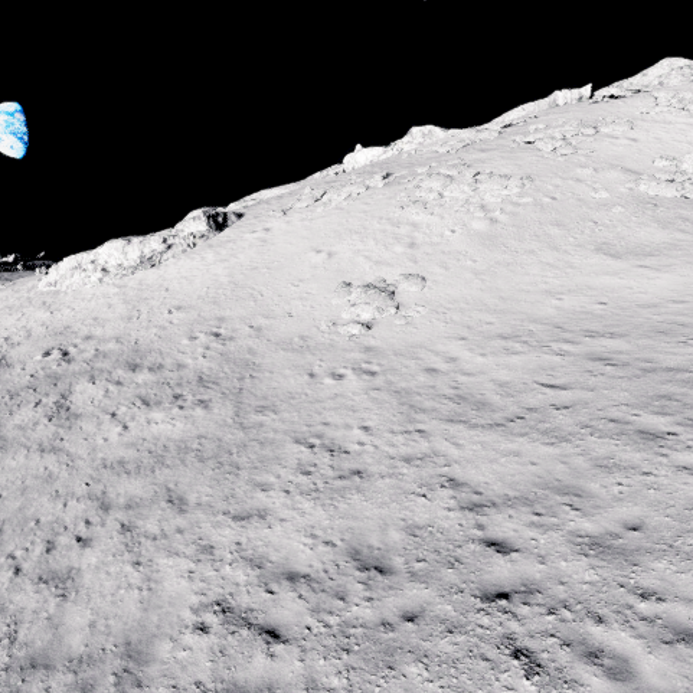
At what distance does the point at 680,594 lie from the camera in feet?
20.4

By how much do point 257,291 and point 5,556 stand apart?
16229 millimetres

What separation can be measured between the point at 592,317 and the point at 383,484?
1032cm

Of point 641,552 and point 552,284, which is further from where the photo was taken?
point 552,284

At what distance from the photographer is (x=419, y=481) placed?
10.1 metres

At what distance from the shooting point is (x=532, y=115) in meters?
39.1

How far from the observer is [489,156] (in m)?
32.8

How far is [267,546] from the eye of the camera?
9.47m

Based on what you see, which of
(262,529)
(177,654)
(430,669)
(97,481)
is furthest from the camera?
(97,481)

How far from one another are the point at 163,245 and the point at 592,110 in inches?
1404

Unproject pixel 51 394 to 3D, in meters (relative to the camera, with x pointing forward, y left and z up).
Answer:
(19.29, 11.57, -1.90)

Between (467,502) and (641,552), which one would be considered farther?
(467,502)

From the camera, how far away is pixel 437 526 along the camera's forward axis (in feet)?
28.8

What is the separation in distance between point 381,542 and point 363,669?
8.04 feet

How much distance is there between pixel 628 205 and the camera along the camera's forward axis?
22.7m

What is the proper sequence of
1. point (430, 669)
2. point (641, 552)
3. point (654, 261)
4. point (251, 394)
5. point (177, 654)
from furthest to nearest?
point (654, 261), point (251, 394), point (177, 654), point (641, 552), point (430, 669)

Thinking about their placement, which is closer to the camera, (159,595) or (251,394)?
(159,595)

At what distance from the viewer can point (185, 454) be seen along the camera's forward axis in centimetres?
1371

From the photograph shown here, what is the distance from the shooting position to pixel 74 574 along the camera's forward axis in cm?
1007

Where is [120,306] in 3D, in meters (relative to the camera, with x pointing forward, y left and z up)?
(28.71, 13.25, 2.36)

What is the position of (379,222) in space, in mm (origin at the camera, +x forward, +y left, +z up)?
(28286, -2125, 7549)

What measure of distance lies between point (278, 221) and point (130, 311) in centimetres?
1251

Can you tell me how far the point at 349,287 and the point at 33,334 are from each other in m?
18.2
